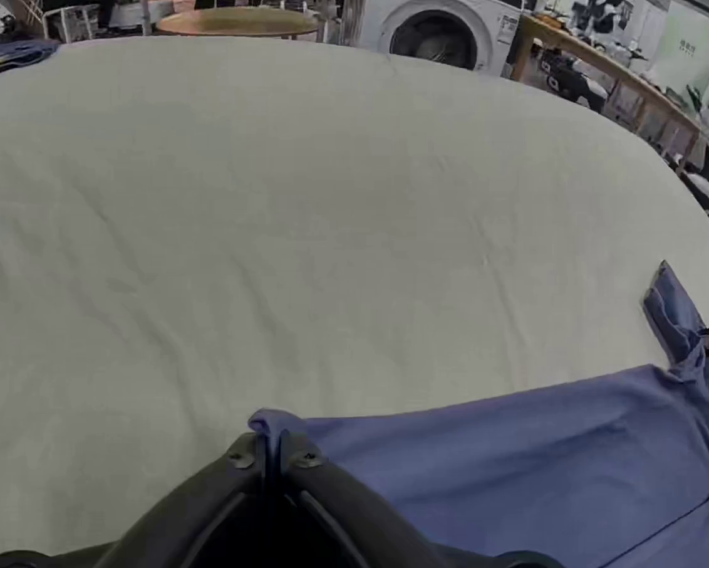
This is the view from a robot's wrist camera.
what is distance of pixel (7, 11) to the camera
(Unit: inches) roughly 53 in
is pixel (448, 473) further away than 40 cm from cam no
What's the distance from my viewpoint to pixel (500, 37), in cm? roughly 109 cm
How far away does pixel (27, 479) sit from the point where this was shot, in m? roughly 0.11 m
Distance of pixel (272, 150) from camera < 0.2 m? no
